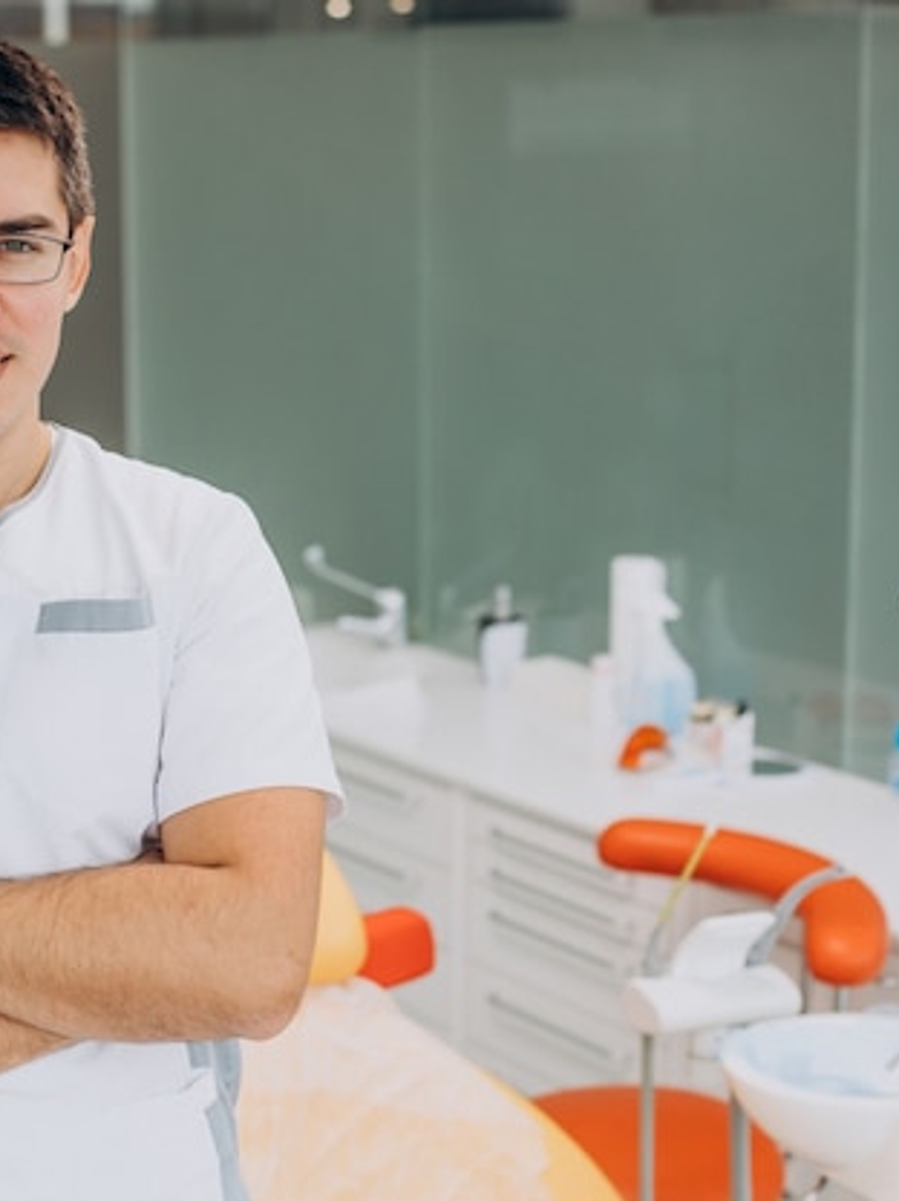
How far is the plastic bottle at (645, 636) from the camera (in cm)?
343.8
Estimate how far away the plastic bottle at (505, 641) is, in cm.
385.4
